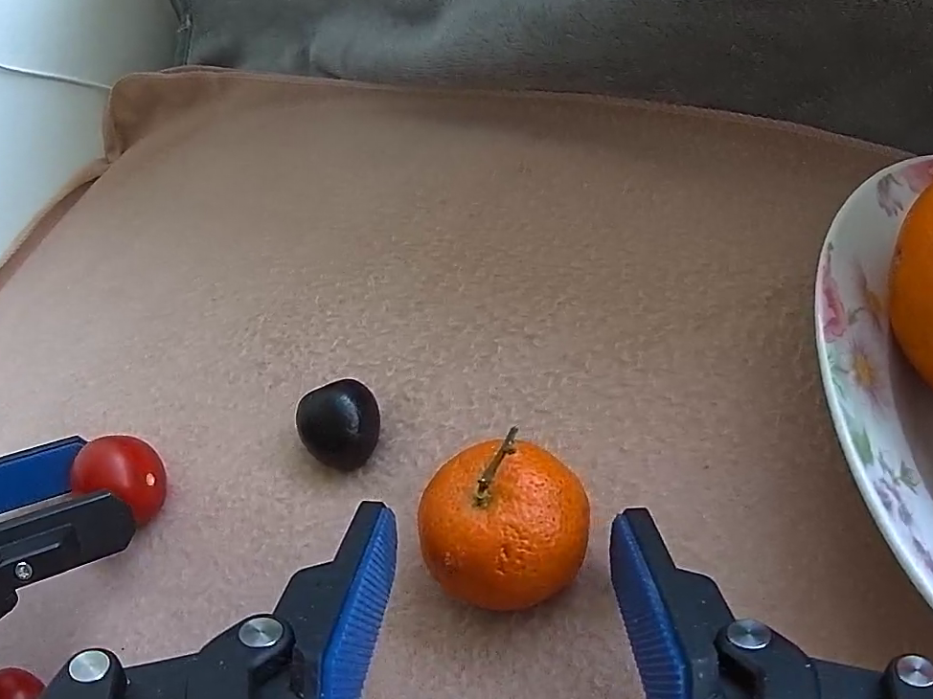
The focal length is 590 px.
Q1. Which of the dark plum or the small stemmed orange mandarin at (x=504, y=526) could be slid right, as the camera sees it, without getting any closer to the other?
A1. The small stemmed orange mandarin.

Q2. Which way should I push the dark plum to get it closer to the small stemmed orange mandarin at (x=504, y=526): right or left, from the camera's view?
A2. Right.

